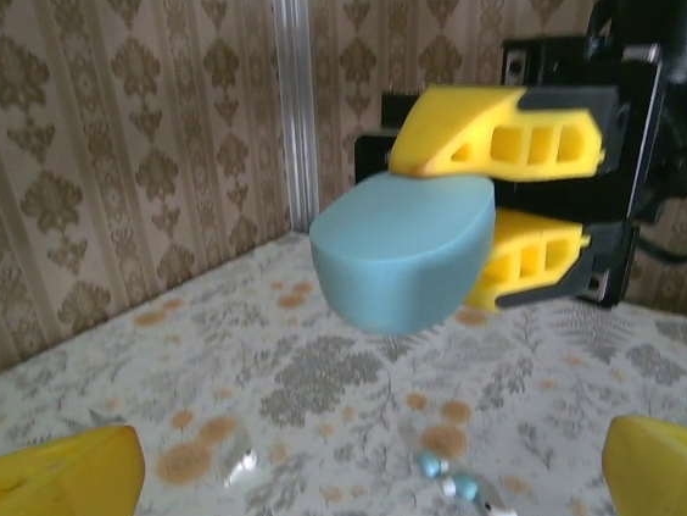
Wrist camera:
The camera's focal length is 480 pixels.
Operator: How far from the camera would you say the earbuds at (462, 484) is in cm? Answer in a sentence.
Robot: From the lens, the earbuds at (462, 484) are about 35 centimetres away.
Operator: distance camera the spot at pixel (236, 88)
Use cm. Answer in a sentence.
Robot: Judging by eye, the spot at pixel (236, 88) is 75 centimetres from the camera.
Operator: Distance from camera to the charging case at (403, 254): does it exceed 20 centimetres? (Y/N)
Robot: N
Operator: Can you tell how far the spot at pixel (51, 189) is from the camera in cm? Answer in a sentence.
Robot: The distance from the camera to the spot at pixel (51, 189) is 55 centimetres.
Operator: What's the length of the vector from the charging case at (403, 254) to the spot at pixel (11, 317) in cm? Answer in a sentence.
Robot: The charging case at (403, 254) and the spot at pixel (11, 317) sit about 58 centimetres from each other.
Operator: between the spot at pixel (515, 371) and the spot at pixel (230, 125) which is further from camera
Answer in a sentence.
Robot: Of the spot at pixel (515, 371) and the spot at pixel (230, 125), the more distant from the viewpoint is the spot at pixel (230, 125).
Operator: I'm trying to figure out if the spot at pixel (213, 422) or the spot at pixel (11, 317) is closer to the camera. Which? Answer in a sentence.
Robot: Of the spot at pixel (213, 422) and the spot at pixel (11, 317), the lower depth value goes to the spot at pixel (213, 422).
